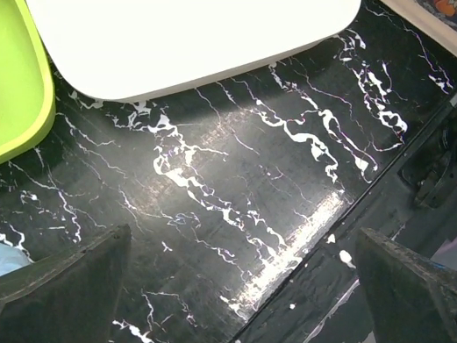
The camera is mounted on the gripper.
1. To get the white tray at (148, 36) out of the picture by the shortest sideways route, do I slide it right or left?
left
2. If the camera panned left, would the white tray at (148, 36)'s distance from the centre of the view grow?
no
